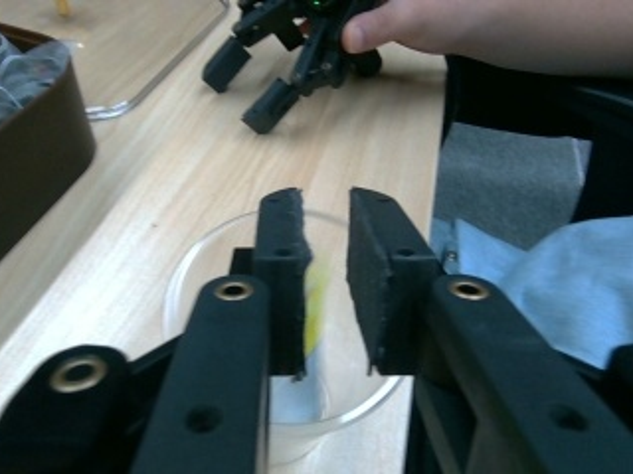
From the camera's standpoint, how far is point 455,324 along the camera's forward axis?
2.74 inches

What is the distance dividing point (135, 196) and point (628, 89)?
0.386m

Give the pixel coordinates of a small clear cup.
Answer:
[218, 251]

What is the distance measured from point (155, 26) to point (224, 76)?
125 millimetres

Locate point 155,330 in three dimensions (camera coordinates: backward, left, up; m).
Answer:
(-0.207, 0.080, -0.046)

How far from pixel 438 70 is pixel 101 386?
0.422 meters

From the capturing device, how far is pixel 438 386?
0.261 feet

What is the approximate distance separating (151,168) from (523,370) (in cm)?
26.6

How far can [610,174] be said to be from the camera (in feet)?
1.208

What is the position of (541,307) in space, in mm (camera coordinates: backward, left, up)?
(-262, -133, -42)

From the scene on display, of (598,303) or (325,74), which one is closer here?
(598,303)

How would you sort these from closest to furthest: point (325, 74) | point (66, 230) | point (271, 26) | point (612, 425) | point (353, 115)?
1. point (612, 425)
2. point (66, 230)
3. point (325, 74)
4. point (271, 26)
5. point (353, 115)

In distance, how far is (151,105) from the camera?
0.320 meters

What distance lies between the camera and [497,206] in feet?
3.923

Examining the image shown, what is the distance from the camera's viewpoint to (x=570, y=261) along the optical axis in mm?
283

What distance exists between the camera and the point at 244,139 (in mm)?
311

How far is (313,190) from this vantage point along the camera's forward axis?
0.288 m

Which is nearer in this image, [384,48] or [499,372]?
[499,372]
